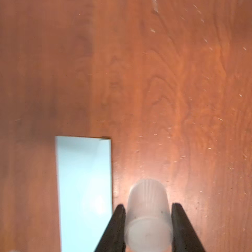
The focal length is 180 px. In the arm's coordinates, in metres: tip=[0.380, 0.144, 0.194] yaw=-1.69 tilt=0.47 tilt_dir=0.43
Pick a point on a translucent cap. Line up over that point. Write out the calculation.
Translucent cap: pixel (148, 227)
Going straight down, the gripper lands at: (145, 214)
Offset right in the image ≈ 0.005 m
Offset up in the image ≈ 0.003 m
Image right, in the arm's axes = (cos(yaw), sin(yaw)) = (cos(-1.69), sin(-1.69)) = (-0.119, -0.993)
Image up, in the arm's axes = (-sin(yaw), cos(yaw)) = (0.993, -0.119)
Move = offset right × image right + offset up × image up = 0.005 × (-0.119, -0.993) + 0.003 × (0.993, -0.119) = (0.002, -0.005) m
Goal = tip + move = (0.380, 0.144) + (0.002, -0.005) = (0.382, 0.139) m
Distance to move = √(0.002² + (-0.005)²) = 0.005 m
Lined up before moving (within 0.02 m)? 0.005 < 0.02, so yes
